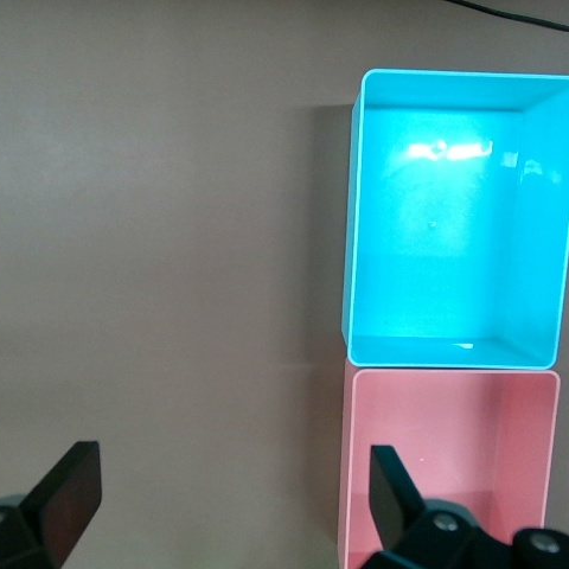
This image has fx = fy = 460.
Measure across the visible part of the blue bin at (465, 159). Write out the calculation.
Physical size ≈ 32.6 cm
Edge pixels: (457, 366), (471, 72)
Size in the image = √((471 - 457)² + (366 - 72)²) = 294 px
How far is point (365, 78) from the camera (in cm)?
48.2
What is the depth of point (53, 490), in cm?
11.9
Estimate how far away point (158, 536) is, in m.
0.650
